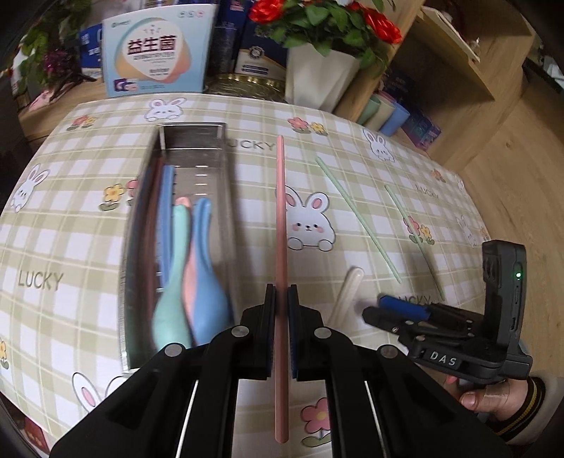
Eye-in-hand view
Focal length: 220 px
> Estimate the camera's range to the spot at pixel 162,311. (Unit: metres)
Looks like 0.142m.
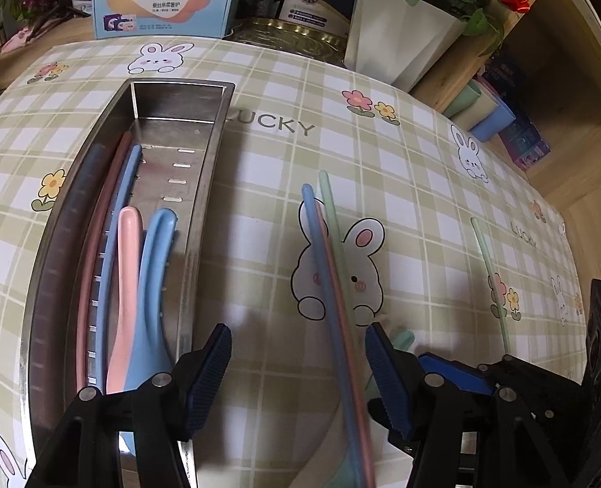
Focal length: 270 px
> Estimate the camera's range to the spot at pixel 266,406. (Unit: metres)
Looks like 0.136m.
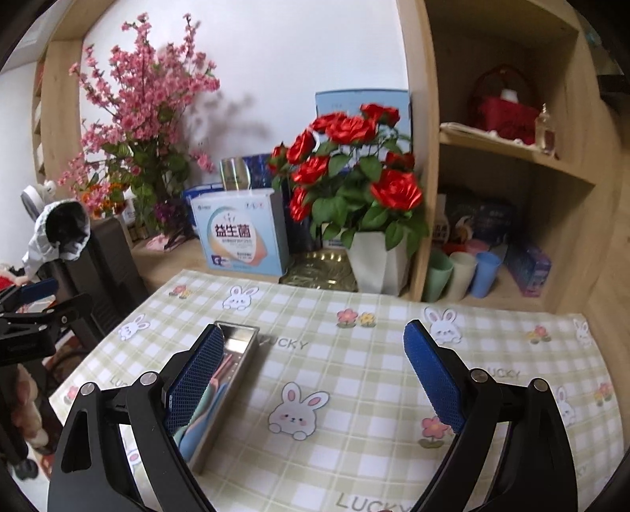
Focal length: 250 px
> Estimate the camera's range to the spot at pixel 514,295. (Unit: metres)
Looks like 0.509m.
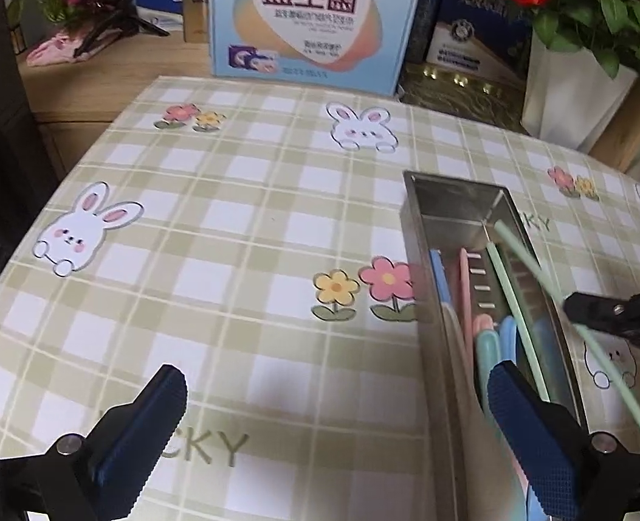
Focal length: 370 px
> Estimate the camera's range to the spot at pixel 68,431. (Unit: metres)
Looks like 0.171m.
